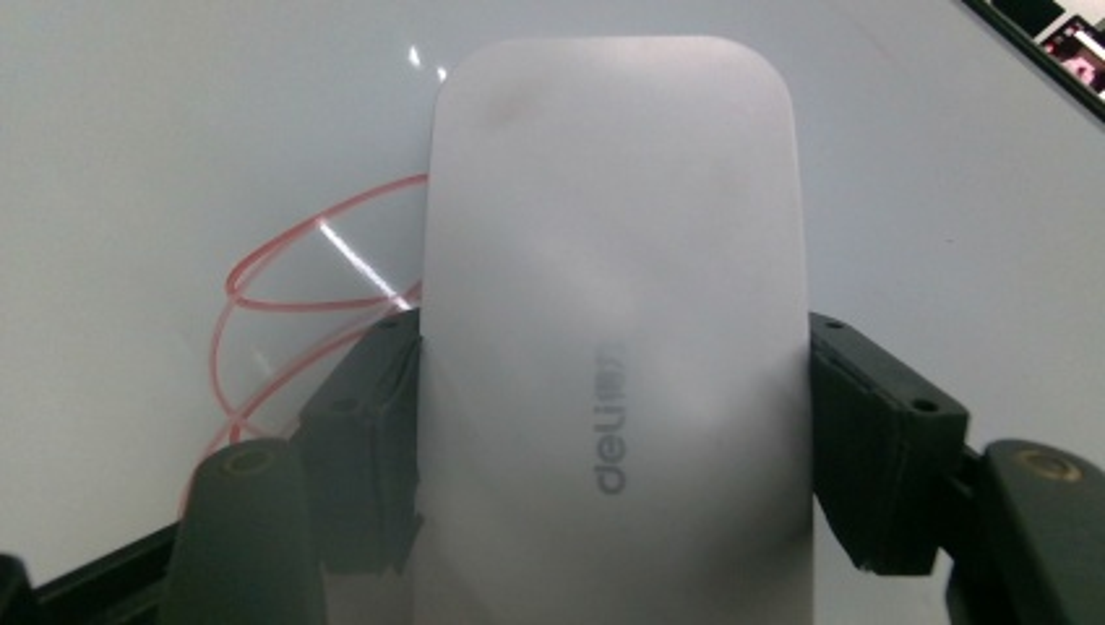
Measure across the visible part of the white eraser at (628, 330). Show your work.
Real span ≈ 5.8 cm
Edges: (423, 330), (806, 330)
Apparent span = 806 − 423 = 383 px
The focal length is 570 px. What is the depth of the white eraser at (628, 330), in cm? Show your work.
Depth = focal length × real span / apparent span = 570 × 5.8 / 383 = 8.6 cm
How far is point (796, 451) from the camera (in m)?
0.08
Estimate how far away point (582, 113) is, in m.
0.09
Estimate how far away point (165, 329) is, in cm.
11.9
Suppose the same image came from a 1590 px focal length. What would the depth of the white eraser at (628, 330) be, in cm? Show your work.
Depth = focal length × real span / apparent span = 1590 × 5.8 / 383 = 24.1 cm
